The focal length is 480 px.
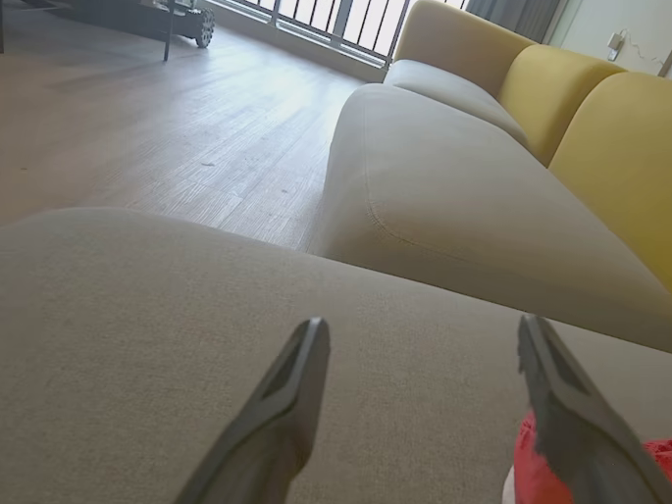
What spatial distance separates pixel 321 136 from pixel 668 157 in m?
1.261

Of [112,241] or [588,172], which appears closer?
[112,241]

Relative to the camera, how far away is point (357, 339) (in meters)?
0.328

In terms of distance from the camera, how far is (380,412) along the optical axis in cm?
27.4

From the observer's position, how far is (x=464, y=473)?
0.248 metres

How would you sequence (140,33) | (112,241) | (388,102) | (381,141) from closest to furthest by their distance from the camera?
(112,241), (381,141), (388,102), (140,33)

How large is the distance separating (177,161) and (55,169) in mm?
286

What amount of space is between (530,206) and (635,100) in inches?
22.66

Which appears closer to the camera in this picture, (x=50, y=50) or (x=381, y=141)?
(x=381, y=141)

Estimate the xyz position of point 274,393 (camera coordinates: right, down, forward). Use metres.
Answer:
(-0.011, 0.025, 0.089)

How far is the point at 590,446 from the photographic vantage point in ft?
0.221

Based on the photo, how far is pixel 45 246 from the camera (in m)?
0.359

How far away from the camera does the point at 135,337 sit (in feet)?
0.947

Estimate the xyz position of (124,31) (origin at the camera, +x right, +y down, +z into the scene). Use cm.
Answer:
(-93.5, -98.3, 230.5)

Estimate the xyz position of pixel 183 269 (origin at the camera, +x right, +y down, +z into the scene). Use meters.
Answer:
(-0.105, 0.012, 0.361)

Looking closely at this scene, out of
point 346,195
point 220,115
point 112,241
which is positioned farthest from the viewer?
point 220,115

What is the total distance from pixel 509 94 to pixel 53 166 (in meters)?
1.775

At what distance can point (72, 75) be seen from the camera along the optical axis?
165.5cm

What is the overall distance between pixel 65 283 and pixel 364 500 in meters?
0.224

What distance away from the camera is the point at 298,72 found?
2722 mm

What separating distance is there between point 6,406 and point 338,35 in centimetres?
334.3

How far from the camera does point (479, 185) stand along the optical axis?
32.17 inches

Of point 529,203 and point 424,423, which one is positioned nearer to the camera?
point 424,423
